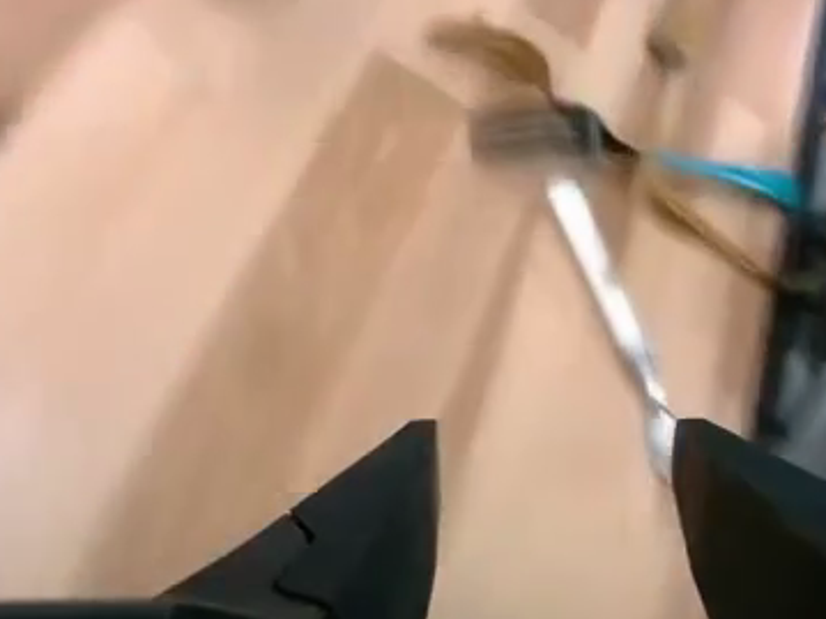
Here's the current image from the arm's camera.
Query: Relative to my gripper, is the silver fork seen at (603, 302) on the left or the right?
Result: right
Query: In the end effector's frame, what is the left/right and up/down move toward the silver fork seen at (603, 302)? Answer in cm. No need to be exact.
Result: 4 to the right, 5 down
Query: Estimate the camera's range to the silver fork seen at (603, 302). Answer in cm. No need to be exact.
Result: 34
